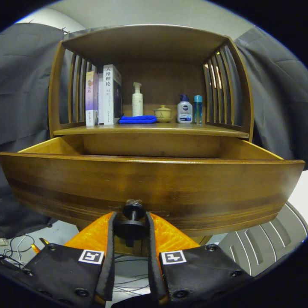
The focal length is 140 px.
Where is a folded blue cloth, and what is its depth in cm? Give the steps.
Location: (137, 119)
Endpoints: (118, 120), (156, 119)
Size in the image = √((156 - 118)² + (120 - 119)²) = 38 px
Physical size ≈ 13.4 cm
Distance = focal length × physical size / size in the image = 140 × 13.4 / 38 = 49.4 cm
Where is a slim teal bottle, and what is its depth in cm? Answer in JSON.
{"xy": [197, 109], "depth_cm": 49.6}
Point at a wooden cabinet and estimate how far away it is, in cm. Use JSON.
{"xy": [153, 77], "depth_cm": 54.6}
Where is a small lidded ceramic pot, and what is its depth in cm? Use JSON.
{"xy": [163, 113], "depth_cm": 51.8}
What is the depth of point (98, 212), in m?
0.165
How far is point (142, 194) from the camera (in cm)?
14.8
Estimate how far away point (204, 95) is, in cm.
53.8
